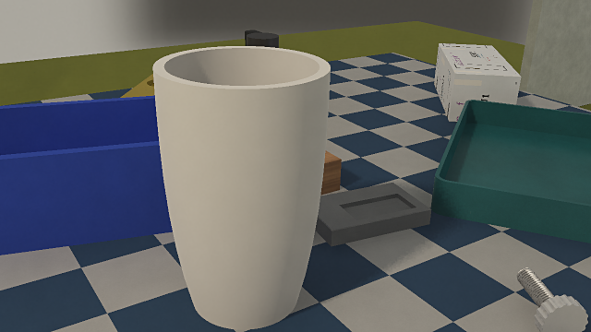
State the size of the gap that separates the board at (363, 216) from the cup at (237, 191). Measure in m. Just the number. 0.042
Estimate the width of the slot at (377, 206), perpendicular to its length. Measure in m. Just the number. 0.023
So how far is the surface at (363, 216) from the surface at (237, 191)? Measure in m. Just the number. 0.159
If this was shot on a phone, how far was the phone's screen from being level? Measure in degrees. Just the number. 67
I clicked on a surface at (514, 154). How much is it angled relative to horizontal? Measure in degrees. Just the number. 0
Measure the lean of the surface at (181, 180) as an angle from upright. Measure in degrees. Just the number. 3
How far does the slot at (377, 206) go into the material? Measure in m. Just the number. 0.003
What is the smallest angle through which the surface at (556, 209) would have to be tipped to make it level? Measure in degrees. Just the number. 90
